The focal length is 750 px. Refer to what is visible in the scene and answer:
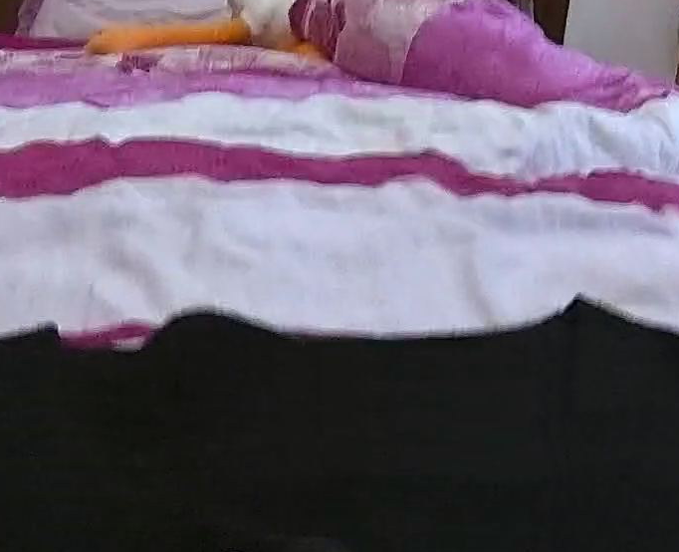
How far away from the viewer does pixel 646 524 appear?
0.708 feet

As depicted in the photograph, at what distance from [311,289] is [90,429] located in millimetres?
160

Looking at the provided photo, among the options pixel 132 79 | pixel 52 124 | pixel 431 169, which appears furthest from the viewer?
pixel 132 79

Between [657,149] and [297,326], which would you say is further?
[657,149]

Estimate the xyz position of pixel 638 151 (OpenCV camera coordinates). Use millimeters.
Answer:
(360, -159, 846)

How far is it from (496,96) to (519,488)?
90.7cm

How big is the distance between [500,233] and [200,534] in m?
0.316

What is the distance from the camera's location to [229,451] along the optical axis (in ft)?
0.741

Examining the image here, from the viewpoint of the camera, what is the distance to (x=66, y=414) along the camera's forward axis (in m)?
0.231

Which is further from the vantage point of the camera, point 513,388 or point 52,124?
point 52,124

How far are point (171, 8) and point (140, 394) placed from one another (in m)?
1.677

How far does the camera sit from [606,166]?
2.645ft

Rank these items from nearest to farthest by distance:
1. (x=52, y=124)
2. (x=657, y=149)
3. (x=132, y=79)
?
1. (x=52, y=124)
2. (x=657, y=149)
3. (x=132, y=79)

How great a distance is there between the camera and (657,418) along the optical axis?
279 mm

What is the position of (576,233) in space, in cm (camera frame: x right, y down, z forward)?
(15.7, -3.1, 47.9)

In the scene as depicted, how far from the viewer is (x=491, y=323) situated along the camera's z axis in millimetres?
360

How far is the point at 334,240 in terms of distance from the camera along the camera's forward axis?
414 millimetres

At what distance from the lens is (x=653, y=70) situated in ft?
7.795

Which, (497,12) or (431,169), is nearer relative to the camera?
(431,169)

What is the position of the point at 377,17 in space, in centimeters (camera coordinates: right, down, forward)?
(6.6, -41.8, 115.3)

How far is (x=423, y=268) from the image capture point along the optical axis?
0.400 m

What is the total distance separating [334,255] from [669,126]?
698 millimetres

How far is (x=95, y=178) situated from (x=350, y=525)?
394mm
